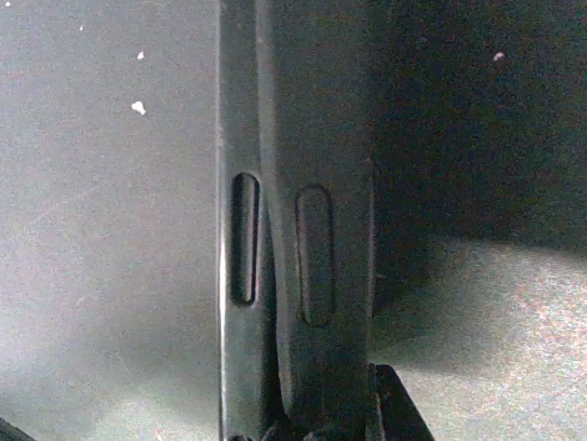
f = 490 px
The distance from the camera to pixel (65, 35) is 18.7 cm.
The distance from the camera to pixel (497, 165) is 10.8 cm.
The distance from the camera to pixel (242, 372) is 7.4 cm.
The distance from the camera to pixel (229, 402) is 7.6 cm.
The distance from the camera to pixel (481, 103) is 10.6 cm.
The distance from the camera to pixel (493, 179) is 11.0 cm.
